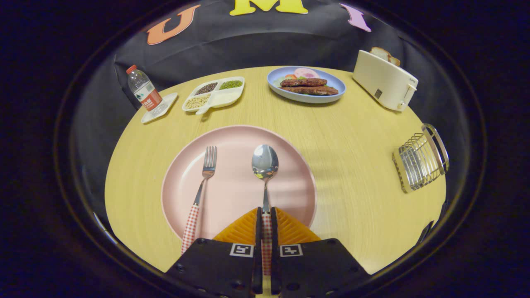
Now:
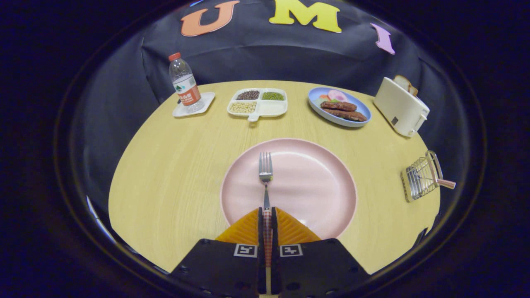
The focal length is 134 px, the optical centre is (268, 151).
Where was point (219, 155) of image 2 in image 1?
[172, 153]
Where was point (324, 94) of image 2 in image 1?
[289, 74]
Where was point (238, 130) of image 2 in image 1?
[191, 125]
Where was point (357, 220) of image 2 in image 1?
[329, 221]
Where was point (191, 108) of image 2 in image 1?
[155, 112]
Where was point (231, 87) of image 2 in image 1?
[194, 84]
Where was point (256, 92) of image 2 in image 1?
[215, 84]
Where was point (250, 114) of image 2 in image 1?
[201, 107]
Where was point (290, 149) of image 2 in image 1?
[234, 138]
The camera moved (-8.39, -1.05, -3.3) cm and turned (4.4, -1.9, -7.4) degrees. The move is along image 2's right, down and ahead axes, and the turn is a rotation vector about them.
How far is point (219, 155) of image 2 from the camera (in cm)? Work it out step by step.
Match in image 1: (172, 153)
Lens distortion: too large to triangulate
Depth by eye ~ 24.8 cm
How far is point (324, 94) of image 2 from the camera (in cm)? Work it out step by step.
Match in image 1: (289, 74)
Lens distortion: too large to triangulate
Depth by eye ~ 39.5 cm
